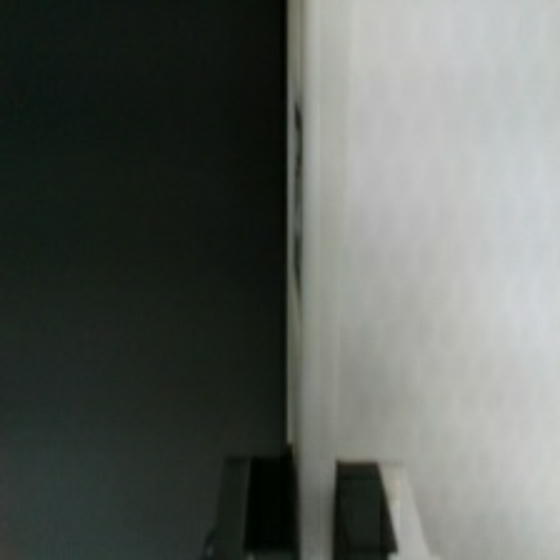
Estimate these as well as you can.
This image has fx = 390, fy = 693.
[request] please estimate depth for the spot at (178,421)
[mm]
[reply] 135 mm
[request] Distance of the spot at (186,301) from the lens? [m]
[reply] 0.126 m
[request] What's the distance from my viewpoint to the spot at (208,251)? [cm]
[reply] 12.3 cm
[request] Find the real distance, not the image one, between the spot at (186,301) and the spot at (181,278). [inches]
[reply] 0.2 in
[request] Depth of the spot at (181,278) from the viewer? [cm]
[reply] 12.4 cm
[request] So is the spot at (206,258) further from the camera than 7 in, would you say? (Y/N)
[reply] N
